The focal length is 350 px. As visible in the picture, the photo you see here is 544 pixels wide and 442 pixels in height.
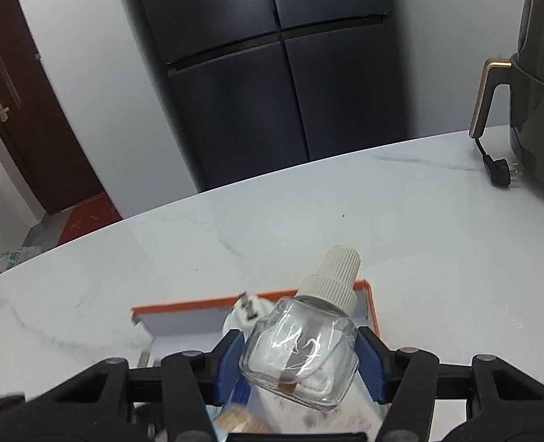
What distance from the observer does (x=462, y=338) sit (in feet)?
0.86

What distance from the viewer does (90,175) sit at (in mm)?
2198

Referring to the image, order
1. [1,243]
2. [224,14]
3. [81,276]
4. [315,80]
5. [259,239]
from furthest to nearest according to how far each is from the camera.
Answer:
[1,243], [315,80], [224,14], [81,276], [259,239]

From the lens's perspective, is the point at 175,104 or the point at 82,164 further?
the point at 82,164

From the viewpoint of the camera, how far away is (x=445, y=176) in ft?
1.43

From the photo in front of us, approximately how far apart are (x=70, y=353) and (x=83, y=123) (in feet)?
3.31

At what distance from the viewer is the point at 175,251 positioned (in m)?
0.45

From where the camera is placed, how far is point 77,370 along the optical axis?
339 mm

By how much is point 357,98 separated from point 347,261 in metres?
1.22

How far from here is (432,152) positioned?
1.588ft

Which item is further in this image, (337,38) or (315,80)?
(315,80)

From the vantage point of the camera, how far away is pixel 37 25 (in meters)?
0.87

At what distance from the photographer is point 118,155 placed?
3.995 ft

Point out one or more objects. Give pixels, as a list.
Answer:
- clear glass bottle [302, 361]

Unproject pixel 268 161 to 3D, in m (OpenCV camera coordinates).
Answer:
(-0.016, -0.227, 1.358)

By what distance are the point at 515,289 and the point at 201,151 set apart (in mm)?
1168

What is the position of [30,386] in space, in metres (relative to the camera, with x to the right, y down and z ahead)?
(-0.310, 0.196, 0.334)

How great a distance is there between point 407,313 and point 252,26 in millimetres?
1063
